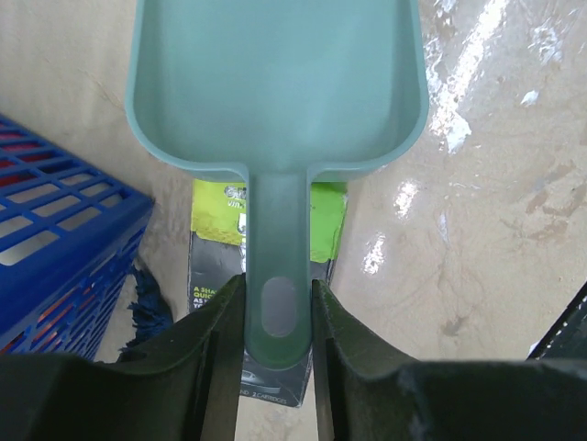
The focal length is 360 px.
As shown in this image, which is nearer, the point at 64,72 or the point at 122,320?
the point at 64,72

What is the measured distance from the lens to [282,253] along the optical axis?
14.2cm

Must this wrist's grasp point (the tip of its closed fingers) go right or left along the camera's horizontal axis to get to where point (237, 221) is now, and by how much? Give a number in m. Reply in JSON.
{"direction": "left", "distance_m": 0.032}

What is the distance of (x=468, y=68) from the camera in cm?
22.7

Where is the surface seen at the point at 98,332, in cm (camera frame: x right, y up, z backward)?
(-17.8, -9.6, -31.3)

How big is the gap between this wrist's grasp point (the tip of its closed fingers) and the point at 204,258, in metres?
0.11

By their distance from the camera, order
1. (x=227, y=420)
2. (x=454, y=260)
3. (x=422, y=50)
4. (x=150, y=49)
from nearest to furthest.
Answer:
(x=227, y=420)
(x=422, y=50)
(x=150, y=49)
(x=454, y=260)

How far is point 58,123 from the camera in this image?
27.6 centimetres

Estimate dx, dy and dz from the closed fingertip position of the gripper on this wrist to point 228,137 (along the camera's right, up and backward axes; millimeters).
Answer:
(-27, 67, -28)

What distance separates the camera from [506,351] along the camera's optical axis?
0.30 meters

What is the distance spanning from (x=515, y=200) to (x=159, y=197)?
0.888 ft

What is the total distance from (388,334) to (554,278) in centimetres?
13.6

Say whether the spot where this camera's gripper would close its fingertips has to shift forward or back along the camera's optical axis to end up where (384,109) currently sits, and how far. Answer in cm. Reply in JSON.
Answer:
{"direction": "forward", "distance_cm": 2.1}

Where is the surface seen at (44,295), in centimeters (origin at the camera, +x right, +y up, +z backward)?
(-11.9, -3.4, -16.5)

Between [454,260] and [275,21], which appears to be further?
[454,260]

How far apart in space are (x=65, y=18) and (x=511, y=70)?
0.30 meters

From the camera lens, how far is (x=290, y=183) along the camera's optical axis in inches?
5.70

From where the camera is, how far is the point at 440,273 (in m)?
0.28

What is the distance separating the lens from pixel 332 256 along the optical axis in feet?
0.76

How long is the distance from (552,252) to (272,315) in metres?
0.23

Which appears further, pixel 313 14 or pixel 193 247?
pixel 193 247

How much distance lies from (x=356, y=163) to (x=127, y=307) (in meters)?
0.27

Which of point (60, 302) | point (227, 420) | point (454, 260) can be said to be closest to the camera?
point (227, 420)

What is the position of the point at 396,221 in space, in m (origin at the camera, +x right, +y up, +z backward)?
(0.074, 0.001, -0.272)

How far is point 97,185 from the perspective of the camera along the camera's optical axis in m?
0.26

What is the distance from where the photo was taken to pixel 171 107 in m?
0.17

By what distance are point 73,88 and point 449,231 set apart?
0.990 feet
